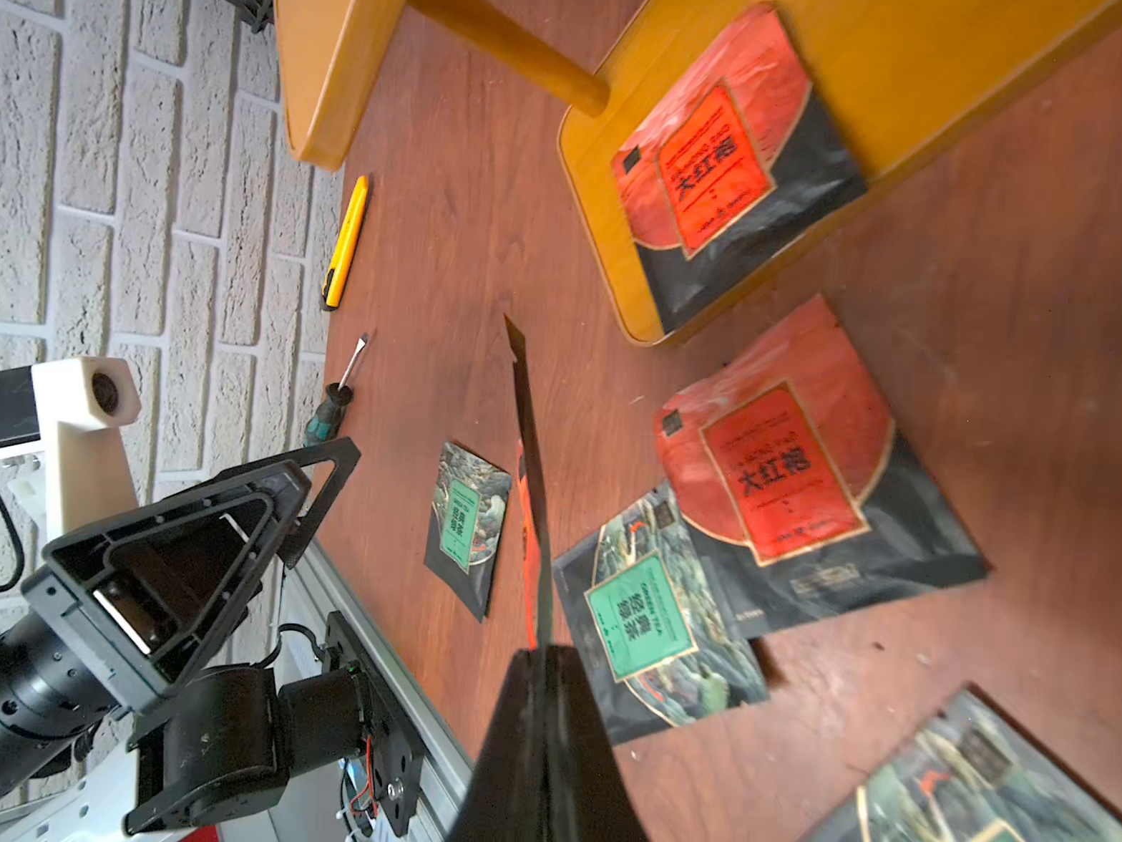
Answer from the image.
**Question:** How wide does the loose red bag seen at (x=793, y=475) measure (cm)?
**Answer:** 7.9 cm, roughly.

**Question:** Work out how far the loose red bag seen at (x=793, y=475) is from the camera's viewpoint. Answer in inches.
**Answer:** That's 6.5 in.

